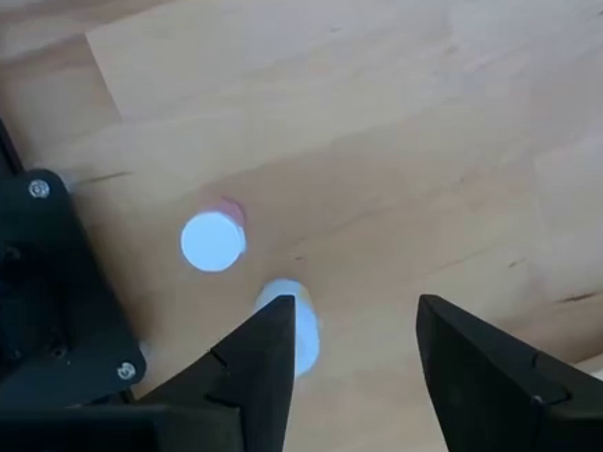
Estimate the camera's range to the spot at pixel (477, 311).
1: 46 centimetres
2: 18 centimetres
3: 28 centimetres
3
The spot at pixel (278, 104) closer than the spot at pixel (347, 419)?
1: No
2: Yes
2
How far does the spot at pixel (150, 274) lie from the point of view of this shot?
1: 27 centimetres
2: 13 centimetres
1
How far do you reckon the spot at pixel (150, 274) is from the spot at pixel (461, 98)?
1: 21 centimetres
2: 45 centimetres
1
